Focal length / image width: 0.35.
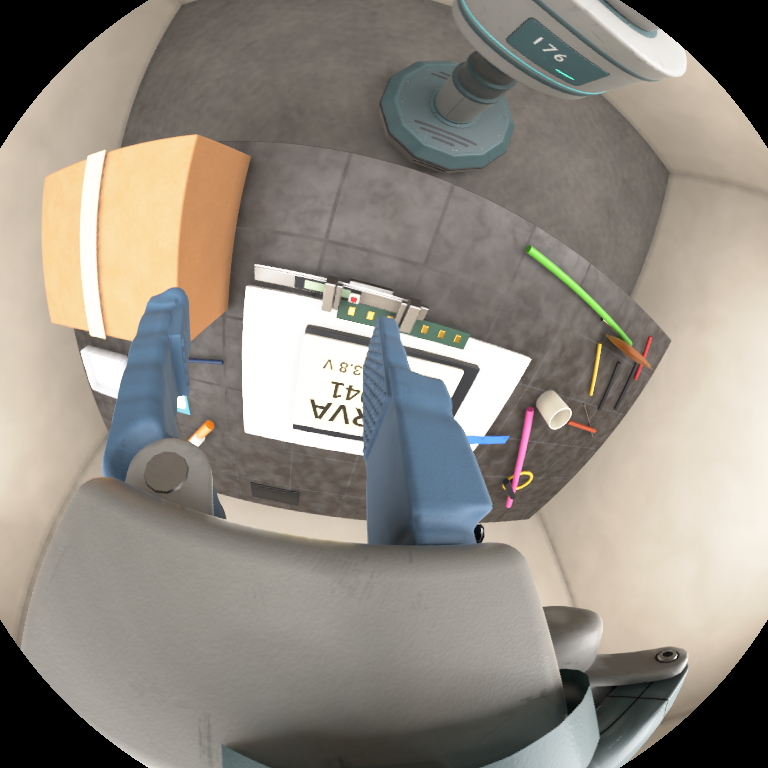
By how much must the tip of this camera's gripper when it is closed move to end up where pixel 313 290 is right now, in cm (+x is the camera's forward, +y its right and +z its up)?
(30.2, -11.5, 14.1)

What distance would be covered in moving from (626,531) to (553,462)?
0.97 meters

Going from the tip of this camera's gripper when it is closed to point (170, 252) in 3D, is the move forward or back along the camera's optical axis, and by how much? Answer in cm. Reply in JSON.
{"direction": "forward", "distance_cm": 9.5}

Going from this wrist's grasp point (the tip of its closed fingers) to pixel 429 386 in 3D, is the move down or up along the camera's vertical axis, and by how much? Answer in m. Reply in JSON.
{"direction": "down", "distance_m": 0.023}

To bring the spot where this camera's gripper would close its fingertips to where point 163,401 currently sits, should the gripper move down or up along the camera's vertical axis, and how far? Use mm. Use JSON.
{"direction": "down", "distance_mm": 27}

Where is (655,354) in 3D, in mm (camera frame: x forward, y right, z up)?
(596, 935, 102)

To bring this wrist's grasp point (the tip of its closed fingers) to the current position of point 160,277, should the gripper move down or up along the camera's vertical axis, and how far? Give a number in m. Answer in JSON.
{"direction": "up", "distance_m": 0.118}

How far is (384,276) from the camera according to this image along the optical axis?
1.508 ft

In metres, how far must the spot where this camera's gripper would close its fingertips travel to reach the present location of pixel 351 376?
0.38

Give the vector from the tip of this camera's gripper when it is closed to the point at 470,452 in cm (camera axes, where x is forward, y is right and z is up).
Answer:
(-7.7, 3.0, -4.0)

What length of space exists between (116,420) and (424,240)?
18.99 inches

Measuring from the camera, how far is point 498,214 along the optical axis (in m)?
0.40

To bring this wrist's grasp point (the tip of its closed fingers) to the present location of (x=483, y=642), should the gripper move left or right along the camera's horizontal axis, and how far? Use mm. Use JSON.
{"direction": "right", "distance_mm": 21}

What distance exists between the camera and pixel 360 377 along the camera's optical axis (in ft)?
1.71

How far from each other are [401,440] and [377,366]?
0.145 ft

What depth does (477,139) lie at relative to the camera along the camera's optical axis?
0.66 m

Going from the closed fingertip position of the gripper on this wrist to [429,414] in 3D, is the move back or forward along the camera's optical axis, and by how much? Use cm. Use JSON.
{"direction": "back", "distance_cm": 6.8}

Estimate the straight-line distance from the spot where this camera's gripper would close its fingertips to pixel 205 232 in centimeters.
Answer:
34.5

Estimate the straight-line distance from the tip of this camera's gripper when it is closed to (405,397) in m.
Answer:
0.07

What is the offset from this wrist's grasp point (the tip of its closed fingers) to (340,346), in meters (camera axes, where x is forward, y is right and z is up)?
(0.339, -0.070, 0.045)
